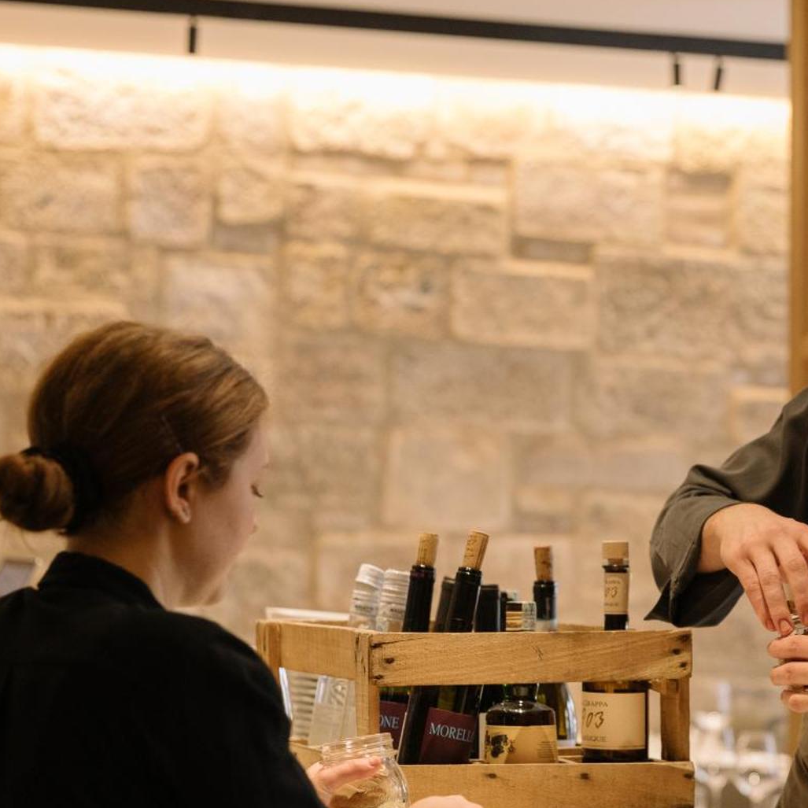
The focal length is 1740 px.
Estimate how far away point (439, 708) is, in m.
2.28
